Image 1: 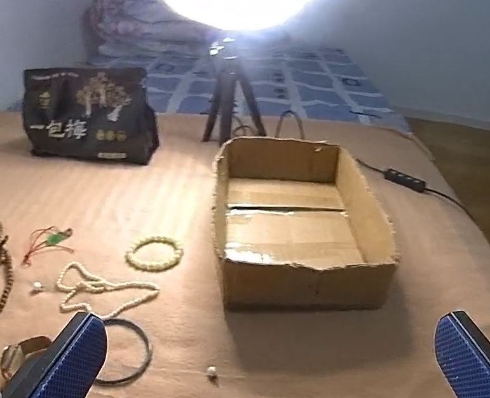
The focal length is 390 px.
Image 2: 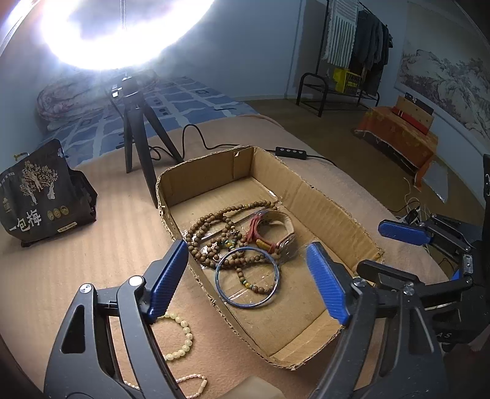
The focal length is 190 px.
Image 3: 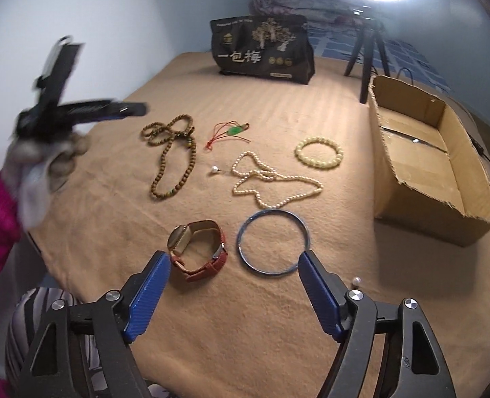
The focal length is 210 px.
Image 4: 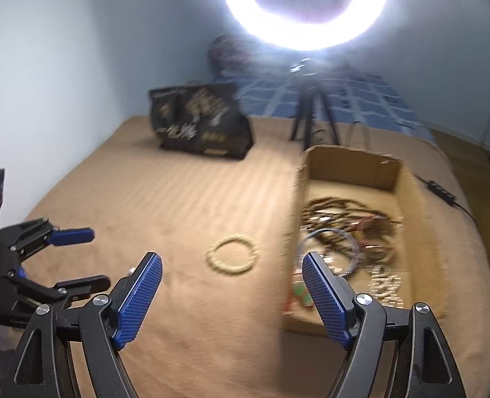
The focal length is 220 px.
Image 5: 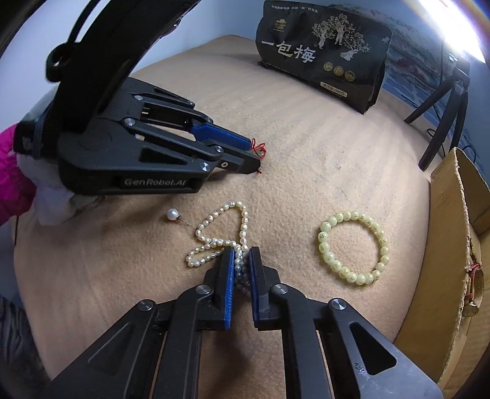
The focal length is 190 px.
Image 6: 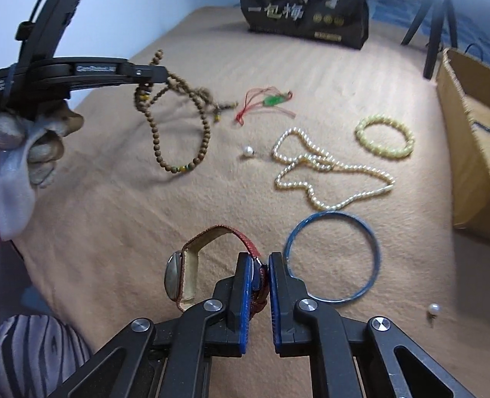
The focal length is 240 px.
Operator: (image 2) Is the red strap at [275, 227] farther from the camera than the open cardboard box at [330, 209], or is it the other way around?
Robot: It's the red strap.
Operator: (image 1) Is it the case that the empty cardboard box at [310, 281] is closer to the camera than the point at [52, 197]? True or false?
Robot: True
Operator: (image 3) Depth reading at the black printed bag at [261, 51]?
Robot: Roughly 36 cm from the viewpoint.
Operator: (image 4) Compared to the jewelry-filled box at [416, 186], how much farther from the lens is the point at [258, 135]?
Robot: Roughly 26 cm.
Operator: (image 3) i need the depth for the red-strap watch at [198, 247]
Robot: Around 21 cm.
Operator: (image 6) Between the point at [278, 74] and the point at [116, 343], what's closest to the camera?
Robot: The closer one is the point at [116, 343].
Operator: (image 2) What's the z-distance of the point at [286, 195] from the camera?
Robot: Roughly 28 cm from the viewpoint.
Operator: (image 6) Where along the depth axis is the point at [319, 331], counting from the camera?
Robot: 6 cm.
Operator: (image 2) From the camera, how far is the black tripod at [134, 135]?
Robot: I'd say 23 cm.
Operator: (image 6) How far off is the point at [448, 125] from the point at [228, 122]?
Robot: That's roughly 25 cm.
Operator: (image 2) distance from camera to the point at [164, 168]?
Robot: The depth is 34 cm.
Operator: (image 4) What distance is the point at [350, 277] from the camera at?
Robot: Maybe 22 cm.
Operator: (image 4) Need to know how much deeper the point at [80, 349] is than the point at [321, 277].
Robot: Roughly 8 cm farther from the camera.
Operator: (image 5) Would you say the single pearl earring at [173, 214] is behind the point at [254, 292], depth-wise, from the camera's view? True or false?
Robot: True
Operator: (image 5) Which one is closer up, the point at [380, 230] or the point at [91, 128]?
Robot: The point at [91, 128] is closer.
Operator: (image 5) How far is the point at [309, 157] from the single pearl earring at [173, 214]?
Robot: 13 cm or so.
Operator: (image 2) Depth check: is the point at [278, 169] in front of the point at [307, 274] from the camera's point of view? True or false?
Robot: False
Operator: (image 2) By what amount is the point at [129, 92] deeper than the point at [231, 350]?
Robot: by 6 cm
